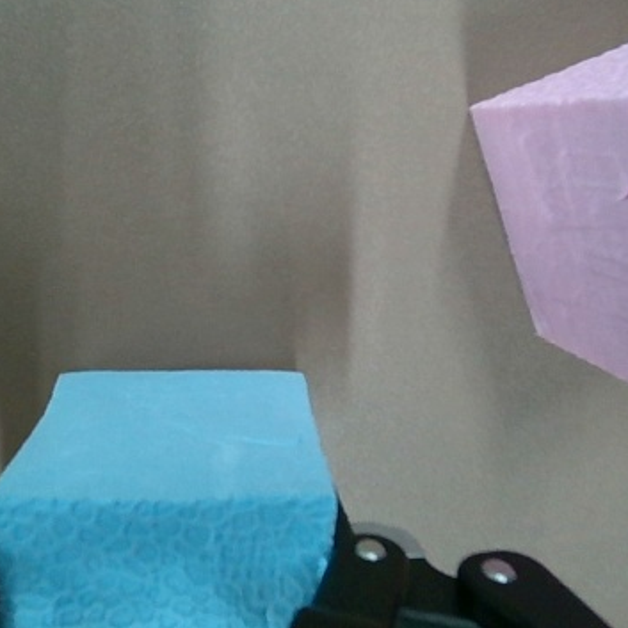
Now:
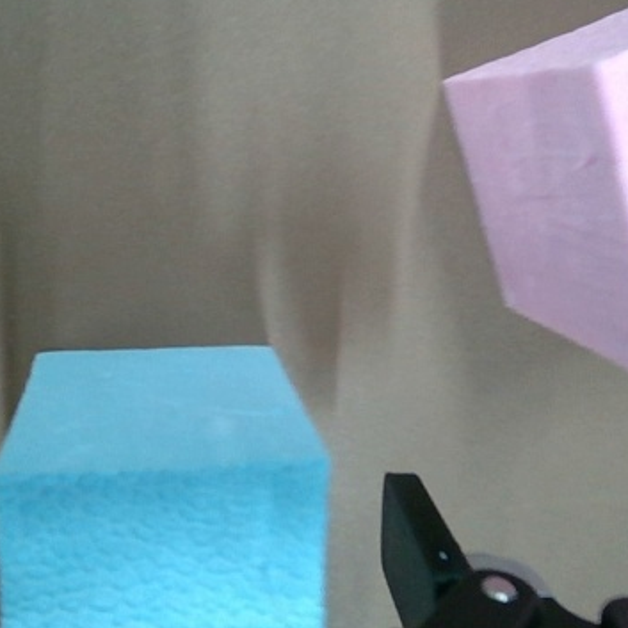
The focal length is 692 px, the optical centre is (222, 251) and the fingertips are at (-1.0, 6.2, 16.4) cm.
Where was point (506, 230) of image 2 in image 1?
[538, 259]
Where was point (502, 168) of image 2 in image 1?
[534, 196]
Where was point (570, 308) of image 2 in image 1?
[607, 341]
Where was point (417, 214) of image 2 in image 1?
[444, 242]
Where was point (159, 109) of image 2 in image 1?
[180, 140]
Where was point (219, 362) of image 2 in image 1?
[247, 390]
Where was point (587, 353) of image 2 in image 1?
[625, 385]
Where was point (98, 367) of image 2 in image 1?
[120, 388]
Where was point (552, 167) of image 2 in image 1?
[589, 198]
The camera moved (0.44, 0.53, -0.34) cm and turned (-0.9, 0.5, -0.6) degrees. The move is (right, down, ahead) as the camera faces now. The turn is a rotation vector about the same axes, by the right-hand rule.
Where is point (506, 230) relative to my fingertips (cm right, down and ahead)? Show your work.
In image 1: (538, 259)
Lens distortion: small
Corrected for the turn = (538, 259) rotated by (0.9, -0.5, 0.6) degrees = (531, 251)
Shift in x = 531 - 506 = 25 px
Pixels from centre = 531 - 222 = 309 px
Depth = (focal length * move right - pixels from centre * move ahead) / shift = (692 * 0.44 - 309 * (-0.34)) / 25 = (304.48 - (-105.06)) / 25 = 409.54 / 25 = 16.4 cm
Right of the camera = (x - centre x) * depth / focal length = (506 - 222) * 16.4 / 692 = 6.7 cm
Down from the camera = (y - centre y) * depth / focal length = (230 - 251) * 16.4 / 692 = -0.5 cm
From the fingertips = (right, down, depth) - fingertips = (6.7, -0.5, 16.4) - (-1.0, 6.2, 16.4) = (7.7, -6.7, 0.0) cm
Between the fingers? no
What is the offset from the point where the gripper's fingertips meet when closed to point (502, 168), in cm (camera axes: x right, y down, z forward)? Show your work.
In image 1: (534, 196)
Lens distortion: small
Corrected for the turn = (534, 196) rotated by (0.9, -0.5, 0.6) degrees = (528, 189)
Shift in x = 528 - 502 = 26 px
Pixels from centre = 528 - 222 = 306 px
Depth = (focal length * move right - pixels from centre * move ahead) / shift = (692 * 0.44 - 306 * (-0.34)) / 26 = (304.48 - (-104.04)) / 26 = 408.52 / 26 = 15.7 cm
Right of the camera = (x - centre x) * depth / focal length = (502 - 222) * 15.7 / 692 = 6.4 cm
Down from the camera = (y - centre y) * depth / focal length = (168 - 251) * 15.7 / 692 = -1.9 cm
From the fingertips = (right, down, depth) - fingertips = (6.4, -1.9, 15.7) - (-1.0, 6.2, 16.4) = (7.4, -8.1, -0.7) cm
Between the fingers? no
